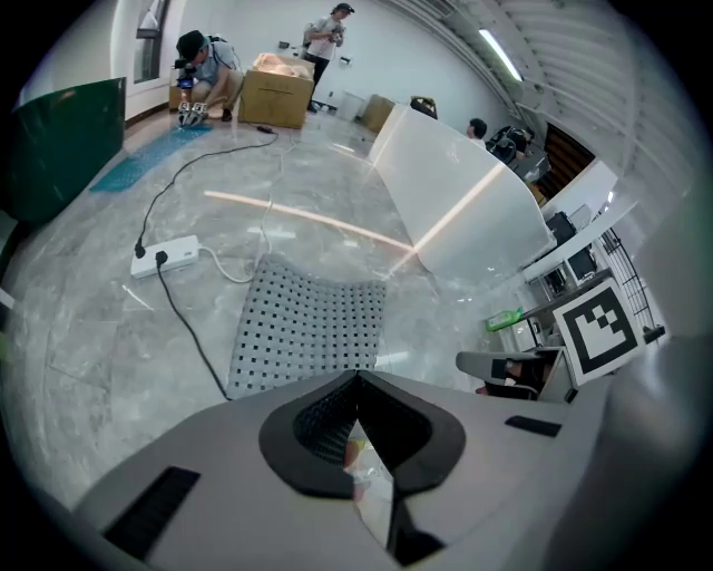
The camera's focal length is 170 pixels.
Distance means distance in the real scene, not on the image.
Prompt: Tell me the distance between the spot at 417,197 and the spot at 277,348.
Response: 38.8 inches

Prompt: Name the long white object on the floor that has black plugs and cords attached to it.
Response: A power strip

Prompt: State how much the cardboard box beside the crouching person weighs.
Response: Can't tell from the photo

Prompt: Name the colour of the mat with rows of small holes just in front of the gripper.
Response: Grey

